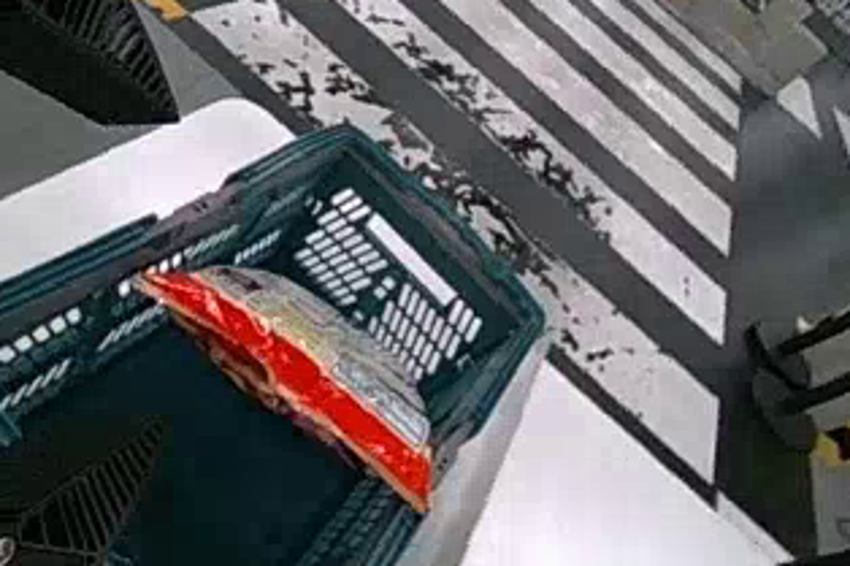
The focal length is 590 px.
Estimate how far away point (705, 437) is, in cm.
197.2
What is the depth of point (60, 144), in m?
1.36
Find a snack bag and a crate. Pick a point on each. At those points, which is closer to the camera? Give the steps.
Snack bag: at (299, 377), depth: about 28.3 cm
Crate: at (515, 285), depth: about 40.4 cm
Compare the depths: 28.3 < 40.4
Closer: snack bag
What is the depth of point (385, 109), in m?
2.13
